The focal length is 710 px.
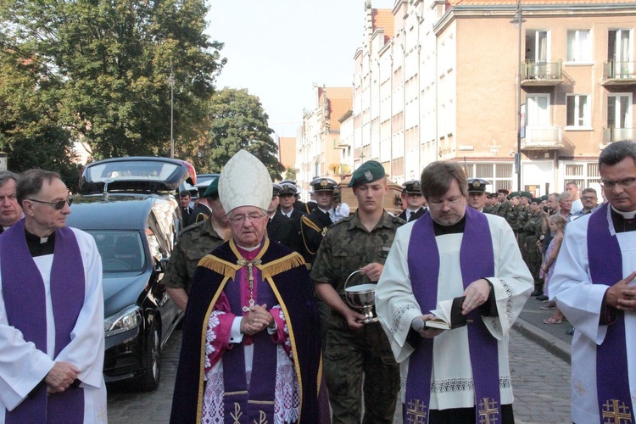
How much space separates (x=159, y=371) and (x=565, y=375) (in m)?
4.90

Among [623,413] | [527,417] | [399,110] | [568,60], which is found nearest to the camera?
[623,413]

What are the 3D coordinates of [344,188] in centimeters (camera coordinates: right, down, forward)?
(48, -42, 1282)

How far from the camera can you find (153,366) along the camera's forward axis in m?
7.88

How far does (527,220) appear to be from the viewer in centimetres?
1817

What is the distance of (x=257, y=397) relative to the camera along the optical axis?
149 inches

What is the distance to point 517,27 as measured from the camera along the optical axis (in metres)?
35.9

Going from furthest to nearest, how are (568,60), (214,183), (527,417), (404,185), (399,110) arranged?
(399,110), (568,60), (404,185), (527,417), (214,183)

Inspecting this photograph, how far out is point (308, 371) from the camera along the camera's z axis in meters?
3.87

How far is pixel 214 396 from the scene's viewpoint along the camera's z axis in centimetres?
384

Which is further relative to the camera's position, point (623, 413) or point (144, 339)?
point (144, 339)

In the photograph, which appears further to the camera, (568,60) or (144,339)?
(568,60)

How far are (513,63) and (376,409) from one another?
34.1 metres

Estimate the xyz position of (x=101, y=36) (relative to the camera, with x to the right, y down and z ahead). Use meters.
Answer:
(-12.60, -10.18, 41.06)

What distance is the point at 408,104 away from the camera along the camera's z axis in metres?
50.7

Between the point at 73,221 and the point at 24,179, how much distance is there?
4.72 meters

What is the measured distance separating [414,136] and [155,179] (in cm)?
3513

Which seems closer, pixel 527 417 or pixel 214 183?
pixel 214 183

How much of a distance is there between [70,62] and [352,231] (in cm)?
3911

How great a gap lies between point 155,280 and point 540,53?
33.0 meters

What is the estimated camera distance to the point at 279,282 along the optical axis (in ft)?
12.8

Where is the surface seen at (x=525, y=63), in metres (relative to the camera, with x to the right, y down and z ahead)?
(10.63, -7.63, 36.22)

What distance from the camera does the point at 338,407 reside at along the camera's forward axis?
517cm
